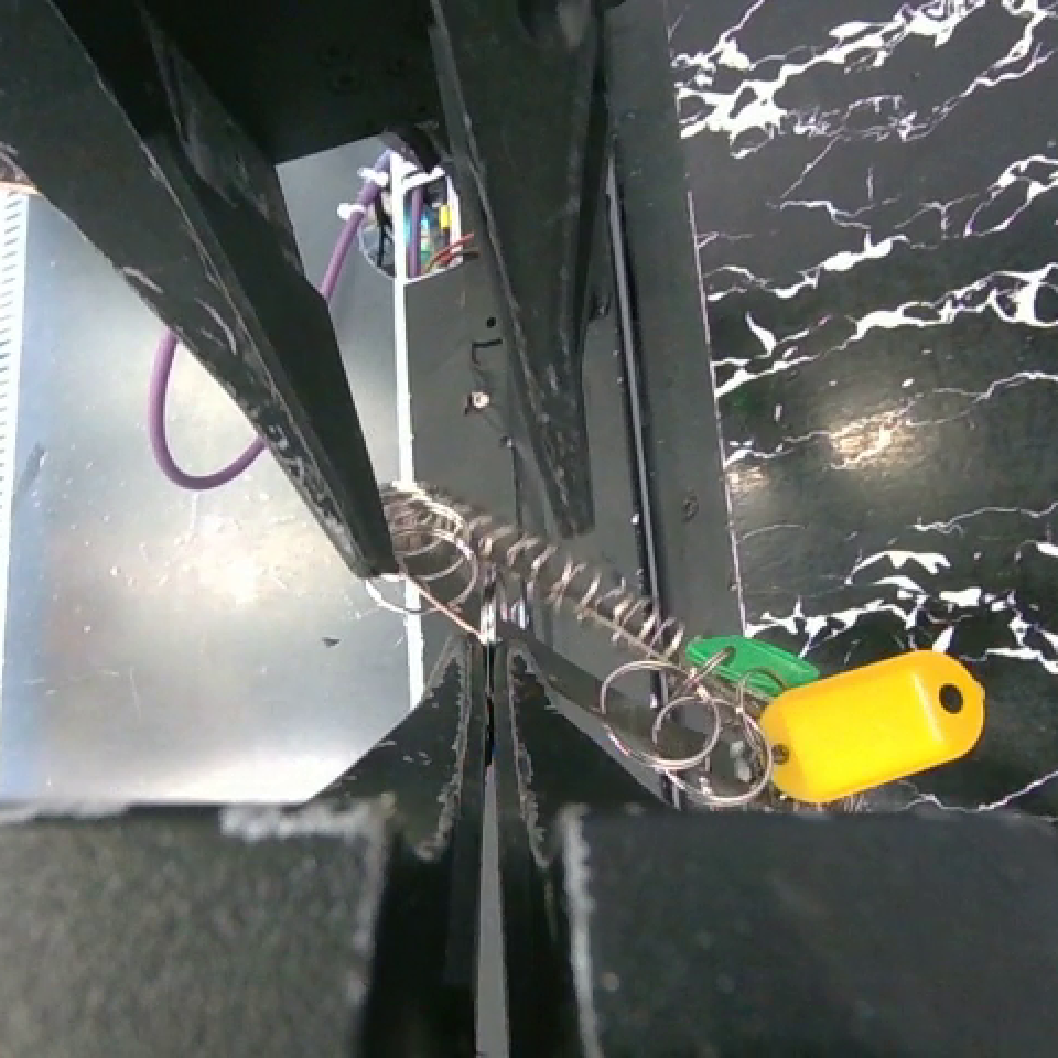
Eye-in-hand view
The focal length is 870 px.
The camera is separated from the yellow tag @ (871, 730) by 17 cm.
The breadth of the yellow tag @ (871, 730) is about 2 cm.
